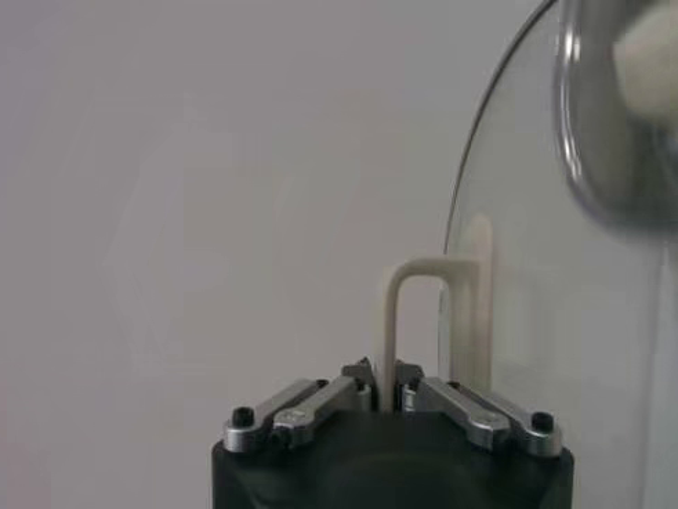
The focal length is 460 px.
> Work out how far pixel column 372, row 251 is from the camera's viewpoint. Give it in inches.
I'd say 20.6 in.
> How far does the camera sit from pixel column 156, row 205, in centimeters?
53.4 cm or so.
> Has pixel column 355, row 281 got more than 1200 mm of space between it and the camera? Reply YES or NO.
NO
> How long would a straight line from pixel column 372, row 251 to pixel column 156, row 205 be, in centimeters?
That's roughly 25.4 cm.
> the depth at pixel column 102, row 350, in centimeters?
Maybe 53.1 cm.
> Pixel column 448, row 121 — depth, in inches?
Depth: 20.6 in.
